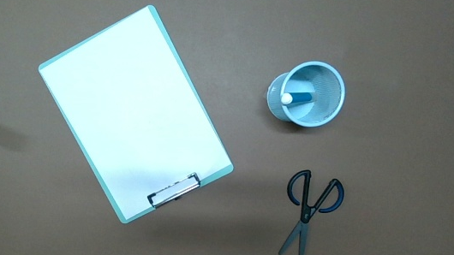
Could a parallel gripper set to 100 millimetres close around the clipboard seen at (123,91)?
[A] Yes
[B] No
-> B
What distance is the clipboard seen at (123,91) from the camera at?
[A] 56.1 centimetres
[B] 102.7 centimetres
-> A
